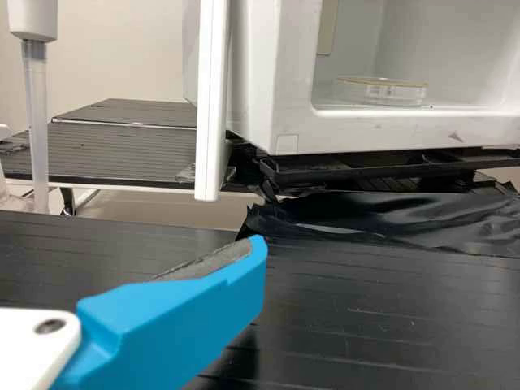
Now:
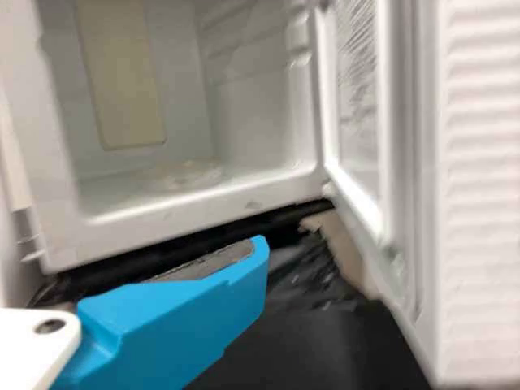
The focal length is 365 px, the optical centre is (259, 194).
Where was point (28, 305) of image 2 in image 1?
[224, 182]
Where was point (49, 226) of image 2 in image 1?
[282, 108]
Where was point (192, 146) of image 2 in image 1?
[354, 70]
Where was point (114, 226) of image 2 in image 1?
[333, 123]
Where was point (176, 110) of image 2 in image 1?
[350, 26]
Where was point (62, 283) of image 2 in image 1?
[263, 169]
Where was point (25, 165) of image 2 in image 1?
[281, 38]
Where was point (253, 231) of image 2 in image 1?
[434, 167]
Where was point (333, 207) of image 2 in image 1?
out of view
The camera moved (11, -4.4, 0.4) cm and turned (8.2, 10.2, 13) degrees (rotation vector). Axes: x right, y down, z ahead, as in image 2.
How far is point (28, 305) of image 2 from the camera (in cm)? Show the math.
Same point in image 1: (224, 182)
Lens distortion: small
Corrected for the turn = (224, 182) rotated by (-8.2, -10.2, -13) degrees = (161, 251)
Shift in x = 161 − 28 = 133 px
Pixels from centre = 161 − 259 = -98 px
Depth = (focal length × move right − pixels from centre × move ahead) ÷ shift = (365 × 11 − (-98) × 0.4) ÷ 133 = (4015 − (-39.2)) ÷ 133 = 4054.2 ÷ 133 = 30.5 cm
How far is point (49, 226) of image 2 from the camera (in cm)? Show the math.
Same point in image 1: (282, 108)
Lens distortion: small
Corrected for the turn = (282, 108) rotated by (-8.2, -10.2, -13) degrees = (204, 165)
Shift in x = 204 − 49 = 155 px
Pixels from centre = 204 − 259 = -55 px
Depth = (focal length × move right − pixels from centre × move ahead) ÷ shift = (365 × 11 − (-55) × 0.4) ÷ 155 = (4015 − (-22)) ÷ 155 = 4037 ÷ 155 = 26.0 cm
